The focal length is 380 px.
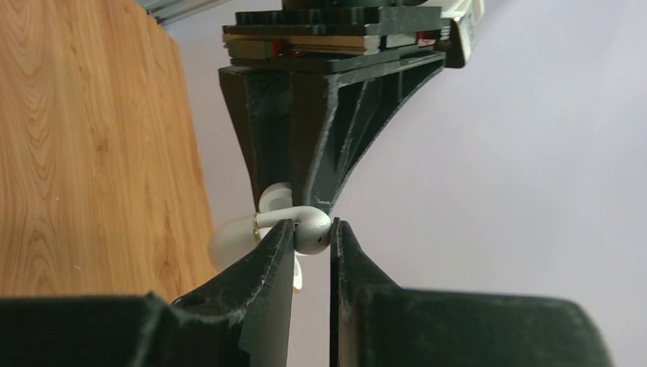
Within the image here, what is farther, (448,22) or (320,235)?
(448,22)

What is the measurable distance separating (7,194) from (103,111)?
0.572 ft

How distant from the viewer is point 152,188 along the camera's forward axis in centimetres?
49.2

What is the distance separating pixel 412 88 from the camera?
0.193m

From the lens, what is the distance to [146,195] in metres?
0.475

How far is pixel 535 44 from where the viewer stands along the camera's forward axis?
595mm

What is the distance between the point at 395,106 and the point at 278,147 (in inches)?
2.46

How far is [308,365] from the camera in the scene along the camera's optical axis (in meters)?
0.568

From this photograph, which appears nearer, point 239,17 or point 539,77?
point 239,17

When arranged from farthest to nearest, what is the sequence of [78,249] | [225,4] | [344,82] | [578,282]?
[225,4]
[578,282]
[78,249]
[344,82]

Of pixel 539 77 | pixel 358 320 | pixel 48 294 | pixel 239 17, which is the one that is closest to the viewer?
pixel 358 320

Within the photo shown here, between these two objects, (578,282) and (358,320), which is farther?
(578,282)

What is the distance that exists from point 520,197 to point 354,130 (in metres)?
0.468

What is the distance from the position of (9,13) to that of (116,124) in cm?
14.5

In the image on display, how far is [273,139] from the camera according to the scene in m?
0.183

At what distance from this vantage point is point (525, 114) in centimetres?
57.8

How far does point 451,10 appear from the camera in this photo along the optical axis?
20.2 cm

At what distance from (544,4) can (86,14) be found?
0.673 m

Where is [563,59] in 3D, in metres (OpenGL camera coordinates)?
(0.374, 0.193, -0.584)

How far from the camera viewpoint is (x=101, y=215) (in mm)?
386

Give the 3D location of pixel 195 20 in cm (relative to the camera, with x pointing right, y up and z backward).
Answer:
(-24.5, 31.2, -71.7)

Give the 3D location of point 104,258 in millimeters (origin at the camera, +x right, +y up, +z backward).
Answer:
(-218, -75, -371)

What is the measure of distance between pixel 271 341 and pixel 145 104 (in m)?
0.536
